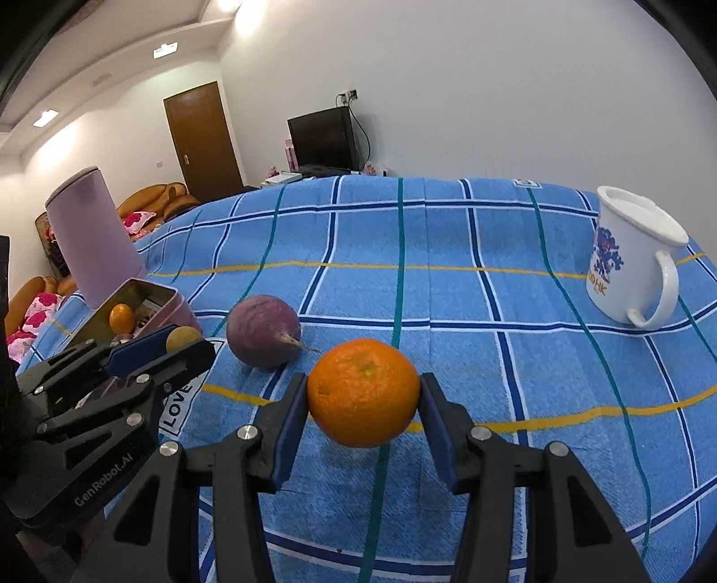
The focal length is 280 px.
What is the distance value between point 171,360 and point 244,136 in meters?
4.099

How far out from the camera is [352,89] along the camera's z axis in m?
1.352

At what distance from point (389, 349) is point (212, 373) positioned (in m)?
0.149

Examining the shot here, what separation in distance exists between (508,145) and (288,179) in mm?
1710

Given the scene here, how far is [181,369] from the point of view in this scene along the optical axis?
11.1cm

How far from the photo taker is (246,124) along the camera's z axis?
278.5 cm

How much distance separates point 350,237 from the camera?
0.967ft

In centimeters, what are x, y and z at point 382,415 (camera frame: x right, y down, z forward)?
(0.8, 3.9, 9.4)

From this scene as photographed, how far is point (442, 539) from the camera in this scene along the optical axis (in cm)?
8.9

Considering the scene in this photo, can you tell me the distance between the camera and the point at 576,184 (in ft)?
2.479

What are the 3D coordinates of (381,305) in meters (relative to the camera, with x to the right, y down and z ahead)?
(0.016, -0.003, 0.222)

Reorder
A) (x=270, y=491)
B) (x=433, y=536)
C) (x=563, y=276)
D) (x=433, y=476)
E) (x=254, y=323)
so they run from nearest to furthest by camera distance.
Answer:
(x=270, y=491)
(x=433, y=536)
(x=433, y=476)
(x=254, y=323)
(x=563, y=276)

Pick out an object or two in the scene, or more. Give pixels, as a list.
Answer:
- white mug (637, 256)
- tall pink cylinder container (92, 238)

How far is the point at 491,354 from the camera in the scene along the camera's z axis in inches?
6.55

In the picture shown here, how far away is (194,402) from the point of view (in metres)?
0.165

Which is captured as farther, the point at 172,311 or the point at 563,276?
the point at 563,276

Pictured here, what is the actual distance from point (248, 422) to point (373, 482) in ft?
0.280

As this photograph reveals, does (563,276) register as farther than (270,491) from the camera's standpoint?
Yes
